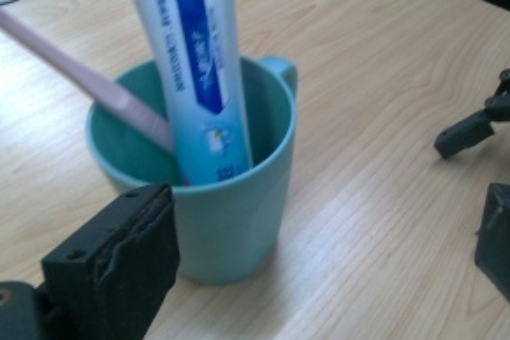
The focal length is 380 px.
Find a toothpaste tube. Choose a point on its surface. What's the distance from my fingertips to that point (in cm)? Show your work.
Where the fingertips would meet: at (338, 231), depth ≈ 11.2 cm
Toothpaste tube: at (189, 23), depth ≈ 14.4 cm
Forward = object depth - fingertip depth = 14.4 - 11.2 = 3.2 cm
Right of the fingertips ≈ -5.4 cm
Down from the fingertips ≈ -7.7 cm
Straight-line distance = sqrt(forward^2 + right^2 + down^2) = sqrt(3.2^2 + (-5.4)^2 + (-7.7)^2) = 9.9 cm
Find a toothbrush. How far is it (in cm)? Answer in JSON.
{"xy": [116, 99], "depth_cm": 15.9}
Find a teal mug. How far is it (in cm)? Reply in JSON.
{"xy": [231, 210], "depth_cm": 16.3}
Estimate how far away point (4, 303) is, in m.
0.064
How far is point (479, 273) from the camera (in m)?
0.237
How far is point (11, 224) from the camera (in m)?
0.237
